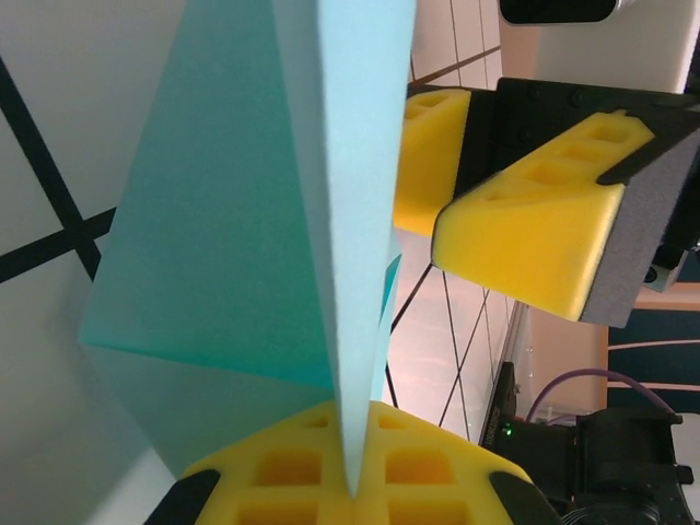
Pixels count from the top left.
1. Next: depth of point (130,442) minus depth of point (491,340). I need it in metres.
About -0.33 metres
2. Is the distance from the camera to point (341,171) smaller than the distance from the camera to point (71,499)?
Yes
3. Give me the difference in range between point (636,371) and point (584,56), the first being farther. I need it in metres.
About 0.50 metres
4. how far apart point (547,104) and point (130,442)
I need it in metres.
About 0.16 metres
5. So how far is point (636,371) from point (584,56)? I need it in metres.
About 0.66 metres
